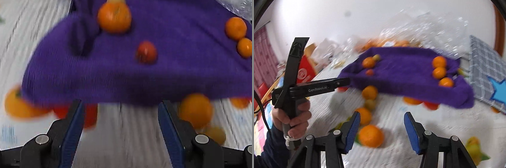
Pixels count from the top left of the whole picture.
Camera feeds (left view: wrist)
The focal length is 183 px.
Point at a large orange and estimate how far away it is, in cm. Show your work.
Pixel: (114, 17)
Edges: (97, 17), (131, 18)
Size in the image = √((131 − 97)² + (18 − 17)²) = 34 px
Real size ≈ 4.0 cm
Depth = focal length × real size / size in the image = 183 × 4.0 / 34 = 21.5 cm
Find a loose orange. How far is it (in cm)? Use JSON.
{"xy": [195, 110], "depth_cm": 14.8}
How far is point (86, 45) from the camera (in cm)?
18.9
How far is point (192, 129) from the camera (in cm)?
8.1
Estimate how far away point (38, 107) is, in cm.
14.1
